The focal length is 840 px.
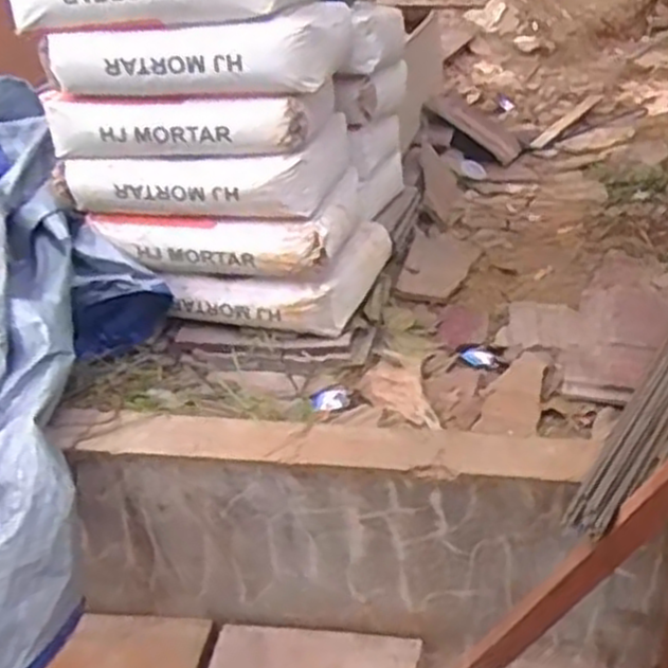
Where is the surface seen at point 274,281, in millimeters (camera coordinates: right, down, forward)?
(-115, -108, 1737)

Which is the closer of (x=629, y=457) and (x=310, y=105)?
(x=629, y=457)

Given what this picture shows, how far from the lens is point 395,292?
1.946 metres

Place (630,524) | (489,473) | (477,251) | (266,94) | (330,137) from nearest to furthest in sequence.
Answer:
(630,524)
(489,473)
(266,94)
(330,137)
(477,251)

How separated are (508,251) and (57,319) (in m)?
1.086

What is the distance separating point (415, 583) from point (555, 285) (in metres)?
0.785

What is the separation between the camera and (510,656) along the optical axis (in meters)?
1.448

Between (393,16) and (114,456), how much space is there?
1.148m

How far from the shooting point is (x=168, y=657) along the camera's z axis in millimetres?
1692

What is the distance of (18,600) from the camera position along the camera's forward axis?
1.356 metres

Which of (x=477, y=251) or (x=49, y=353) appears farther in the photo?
(x=477, y=251)

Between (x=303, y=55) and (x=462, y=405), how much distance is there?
2.345 feet

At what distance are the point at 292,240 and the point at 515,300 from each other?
575mm

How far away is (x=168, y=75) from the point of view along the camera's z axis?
1.563 m

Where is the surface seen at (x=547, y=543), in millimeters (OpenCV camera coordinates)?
(388, 380, 1475)

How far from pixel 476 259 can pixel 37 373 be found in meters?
1.043

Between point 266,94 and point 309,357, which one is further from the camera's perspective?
point 309,357

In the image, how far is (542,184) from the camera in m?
2.475

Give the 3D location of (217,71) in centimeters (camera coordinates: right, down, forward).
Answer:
(-20.3, -47.3, 155.9)

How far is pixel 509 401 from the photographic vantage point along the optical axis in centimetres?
161.8

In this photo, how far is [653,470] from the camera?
4.356 feet

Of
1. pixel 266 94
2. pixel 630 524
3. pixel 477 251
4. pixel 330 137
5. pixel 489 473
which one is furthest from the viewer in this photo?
pixel 477 251

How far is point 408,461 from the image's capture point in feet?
4.826
